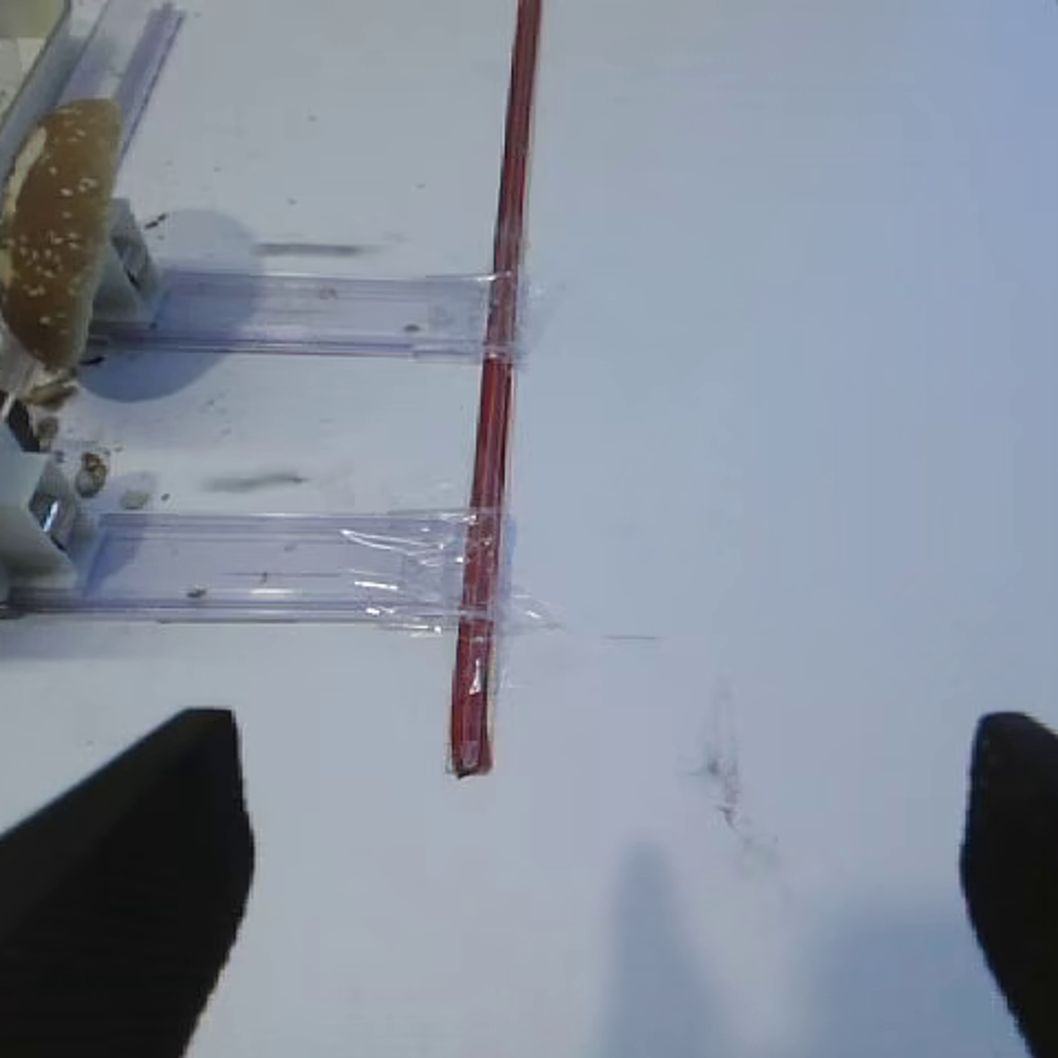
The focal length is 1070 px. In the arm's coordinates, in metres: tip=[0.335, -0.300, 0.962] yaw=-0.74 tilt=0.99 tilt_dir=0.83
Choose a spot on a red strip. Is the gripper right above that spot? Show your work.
Red strip: pixel (472, 754)
Spot straight below the gripper: (601, 1042)
Error right in the picture ≈ -0.036 m
Error up in the picture ≈ 0.072 m
Picture right, in the arm's axes = (cos(yaw), sin(yaw)) = (cos(-0.74), sin(-0.74)) = (0.738, -0.674)
Picture up, in the arm's axes = (-sin(yaw), cos(yaw)) = (0.674, 0.738)
Move = error right * picture right + error up * picture up = -0.036 * (0.738, -0.674) + 0.072 * (0.674, 0.738) = (0.022, 0.077) m
Goal = tip + move = (0.335, -0.300) + (0.022, 0.077) = (0.357, -0.223) m
Length of the move = sqrt(0.022^2 + 0.077^2) = 0.080 m
Lined up (within 0.02 m)? 0.080 >= 0.02, so no
